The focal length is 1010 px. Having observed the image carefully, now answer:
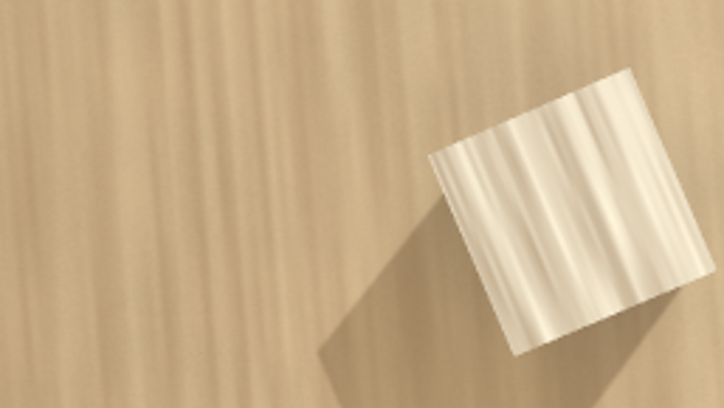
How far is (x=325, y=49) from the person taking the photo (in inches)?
7.72

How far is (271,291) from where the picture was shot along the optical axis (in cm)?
19.6

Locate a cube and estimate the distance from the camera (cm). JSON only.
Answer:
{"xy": [573, 212], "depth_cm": 15.1}

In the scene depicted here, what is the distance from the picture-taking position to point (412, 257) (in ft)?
0.625

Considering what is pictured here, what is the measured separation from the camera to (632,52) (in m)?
0.182
